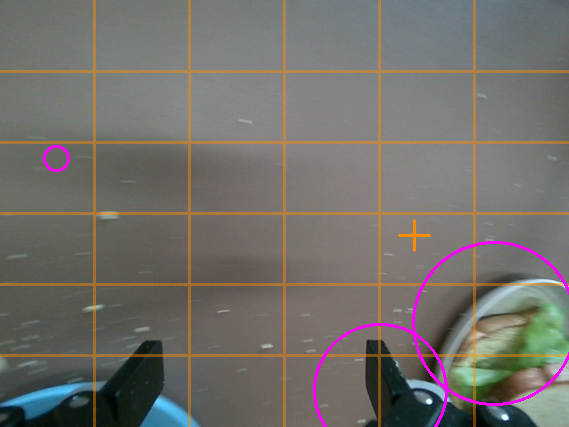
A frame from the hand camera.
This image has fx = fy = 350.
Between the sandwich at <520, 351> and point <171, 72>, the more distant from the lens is the sandwich at <520, 351>.
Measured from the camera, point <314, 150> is 27cm away.
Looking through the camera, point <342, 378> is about 33cm away.
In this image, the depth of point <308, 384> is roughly 32cm.
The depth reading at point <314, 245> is 29cm.
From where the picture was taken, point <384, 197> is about 30cm away.
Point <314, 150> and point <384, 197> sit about 8cm from each other.
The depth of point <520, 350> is 35cm.
